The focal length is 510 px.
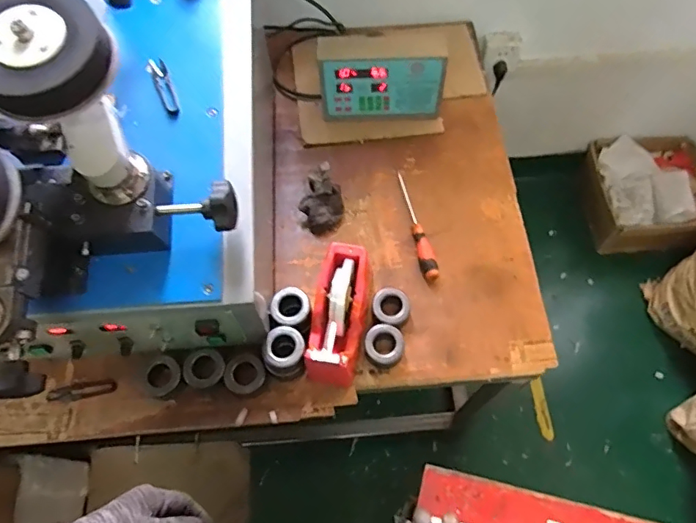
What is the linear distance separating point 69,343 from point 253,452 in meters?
0.706

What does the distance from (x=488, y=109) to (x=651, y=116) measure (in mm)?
760

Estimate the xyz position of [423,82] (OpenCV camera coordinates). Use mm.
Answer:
(137, -323, 918)

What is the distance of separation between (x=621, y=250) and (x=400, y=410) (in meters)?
0.817

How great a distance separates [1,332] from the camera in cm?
54.2

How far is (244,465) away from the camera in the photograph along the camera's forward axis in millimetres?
1313

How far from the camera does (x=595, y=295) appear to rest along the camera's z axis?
4.934ft

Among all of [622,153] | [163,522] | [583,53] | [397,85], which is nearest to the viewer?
[163,522]

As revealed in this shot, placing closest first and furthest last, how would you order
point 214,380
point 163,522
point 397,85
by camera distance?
point 163,522, point 214,380, point 397,85

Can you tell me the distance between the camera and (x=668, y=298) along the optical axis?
139.0 centimetres

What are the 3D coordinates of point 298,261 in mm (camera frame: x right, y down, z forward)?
(-85, -1, 881)

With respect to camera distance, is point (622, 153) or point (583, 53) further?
point (622, 153)

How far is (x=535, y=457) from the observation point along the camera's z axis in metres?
1.325

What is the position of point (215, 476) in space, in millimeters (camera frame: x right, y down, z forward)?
(-331, 537, 1292)

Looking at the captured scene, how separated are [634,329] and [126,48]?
144.4cm

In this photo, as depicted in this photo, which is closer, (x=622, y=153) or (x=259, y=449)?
(x=259, y=449)

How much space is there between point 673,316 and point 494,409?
0.552 m

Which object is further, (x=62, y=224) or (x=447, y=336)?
(x=447, y=336)

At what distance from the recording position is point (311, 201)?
88.4cm

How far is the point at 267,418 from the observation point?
77.3 centimetres

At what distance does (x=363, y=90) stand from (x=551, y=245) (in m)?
0.911

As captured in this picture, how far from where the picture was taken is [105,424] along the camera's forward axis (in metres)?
0.774

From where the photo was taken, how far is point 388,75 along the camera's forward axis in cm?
91.2
